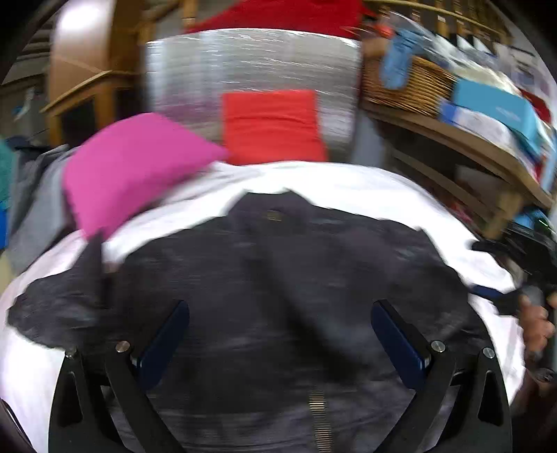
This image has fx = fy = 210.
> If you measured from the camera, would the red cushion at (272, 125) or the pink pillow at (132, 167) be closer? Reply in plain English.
The pink pillow, I think.
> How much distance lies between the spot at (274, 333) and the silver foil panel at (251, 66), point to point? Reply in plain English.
About 96.4 cm, straight-line.
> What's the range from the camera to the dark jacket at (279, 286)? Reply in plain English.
The camera is 25.2 cm from the dark jacket at (279, 286).
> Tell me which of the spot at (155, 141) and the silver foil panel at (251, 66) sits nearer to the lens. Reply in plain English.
Looks like the spot at (155, 141).
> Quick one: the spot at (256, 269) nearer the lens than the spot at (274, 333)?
No.
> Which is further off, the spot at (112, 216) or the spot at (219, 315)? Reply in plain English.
The farther one is the spot at (112, 216).
